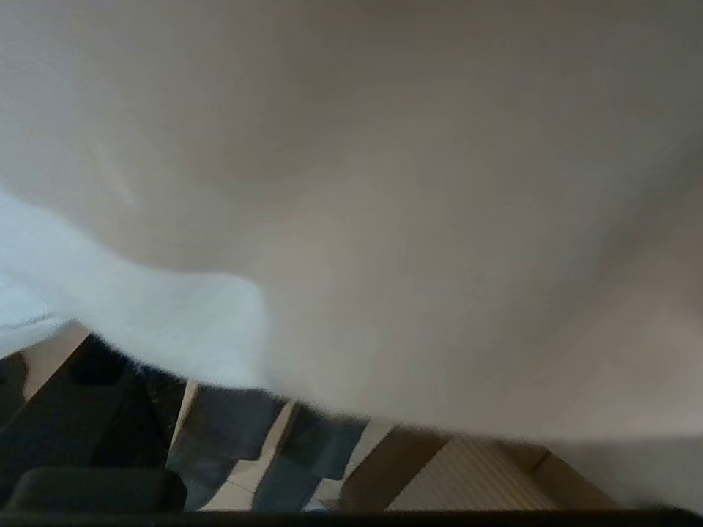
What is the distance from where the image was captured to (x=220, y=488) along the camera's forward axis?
2.167ft

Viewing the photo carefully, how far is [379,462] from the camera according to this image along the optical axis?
0.737 m

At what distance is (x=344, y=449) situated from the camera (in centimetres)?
68.3

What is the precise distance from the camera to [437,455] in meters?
0.685

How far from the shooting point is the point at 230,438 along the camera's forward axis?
0.613 m
